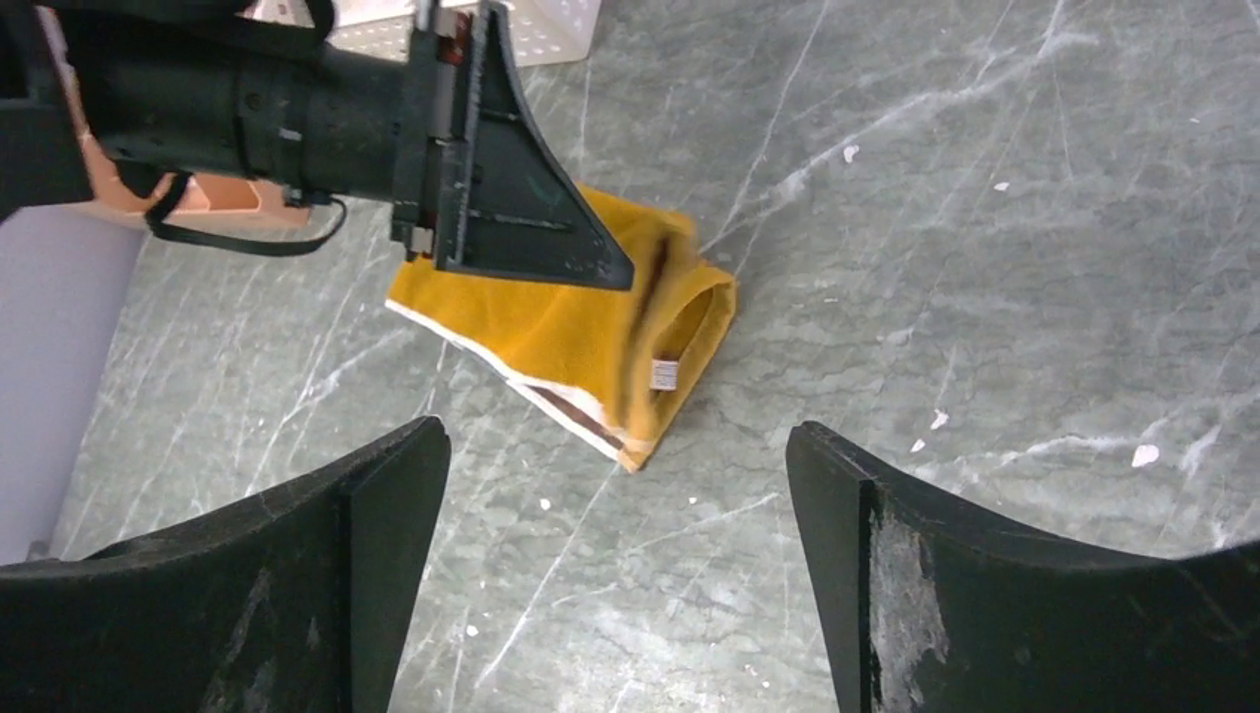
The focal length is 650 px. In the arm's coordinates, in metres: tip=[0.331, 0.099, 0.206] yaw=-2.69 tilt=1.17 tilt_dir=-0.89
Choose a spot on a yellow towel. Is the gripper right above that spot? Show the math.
Yellow towel: at (601, 352)
Going straight down, the gripper lands at: (820, 477)
Offset right in the image ≈ -0.099 m
Offset up in the image ≈ 0.064 m
Image right, in the arm's axes = (cos(yaw), sin(yaw)) = (cos(-2.69), sin(-2.69)) = (-0.900, -0.436)
Image up, in the arm's axes = (-sin(yaw), cos(yaw)) = (0.436, -0.900)
Move = offset right × image right + offset up × image up = -0.099 × (-0.900, -0.436) + 0.064 × (0.436, -0.900) = (0.117, -0.014) m
New position = tip + move = (0.331, 0.099) + (0.117, -0.014) = (0.448, 0.085) m
Length of the move = √(0.117² + (-0.014)²) = 0.118 m
Lined up (within 0.02 m)? 0.118 ≥ 0.02, so no
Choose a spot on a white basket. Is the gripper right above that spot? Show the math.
White basket: at (557, 43)
Going straight down, the gripper lands at: (820, 477)
Offset right in the image ≈ -0.148 m
Offset up in the image ≈ 0.288 m
Image right, in the arm's axes = (cos(yaw), sin(yaw)) = (cos(-2.69), sin(-2.69)) = (-0.900, -0.436)
Image up, in the arm's axes = (-sin(yaw), cos(yaw)) = (0.436, -0.900)
Move = offset right × image right + offset up × image up = -0.148 × (-0.900, -0.436) + 0.288 × (0.436, -0.900) = (0.259, -0.195) m
New position = tip + move = (0.331, 0.099) + (0.259, -0.195) = (0.590, -0.096) m
Length of the move = √(0.259² + (-0.195)²) = 0.324 m
Lined up (within 0.02 m)? 0.324 ≥ 0.02, so no
